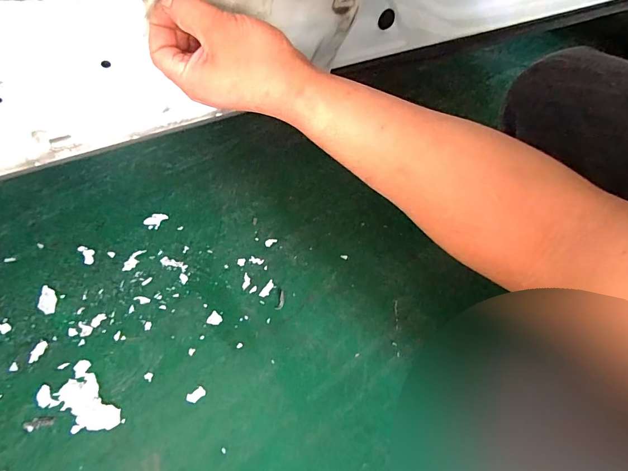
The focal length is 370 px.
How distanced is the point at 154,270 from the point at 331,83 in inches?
20.95

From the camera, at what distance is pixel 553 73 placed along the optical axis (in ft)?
1.355

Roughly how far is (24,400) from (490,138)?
2.252 feet

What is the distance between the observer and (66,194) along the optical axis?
78.5cm

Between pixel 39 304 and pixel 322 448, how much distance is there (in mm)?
525

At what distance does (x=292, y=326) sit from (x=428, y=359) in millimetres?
227

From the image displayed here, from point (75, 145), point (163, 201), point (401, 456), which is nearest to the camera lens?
point (75, 145)

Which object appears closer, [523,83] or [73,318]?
[523,83]

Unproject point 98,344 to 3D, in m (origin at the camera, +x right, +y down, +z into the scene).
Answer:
(-0.346, 0.174, 0.599)

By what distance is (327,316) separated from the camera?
64.7cm

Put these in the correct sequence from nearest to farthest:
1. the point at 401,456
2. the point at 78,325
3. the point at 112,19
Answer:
the point at 112,19 → the point at 401,456 → the point at 78,325

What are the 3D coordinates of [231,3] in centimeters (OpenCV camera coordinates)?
(-7.6, -21.3, 34.3)

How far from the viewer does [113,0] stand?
0.967 ft

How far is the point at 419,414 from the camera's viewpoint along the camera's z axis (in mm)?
555

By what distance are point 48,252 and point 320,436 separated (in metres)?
0.593

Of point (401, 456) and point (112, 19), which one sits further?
point (401, 456)

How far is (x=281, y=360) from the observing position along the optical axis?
59.4 centimetres

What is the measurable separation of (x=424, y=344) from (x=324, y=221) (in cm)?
30.5

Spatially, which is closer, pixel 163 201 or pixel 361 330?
pixel 361 330

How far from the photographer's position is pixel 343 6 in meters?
0.398

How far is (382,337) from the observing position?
62.8cm

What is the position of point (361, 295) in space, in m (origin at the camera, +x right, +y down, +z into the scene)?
(0.085, 0.108, 0.674)

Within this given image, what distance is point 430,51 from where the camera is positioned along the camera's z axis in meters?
0.616
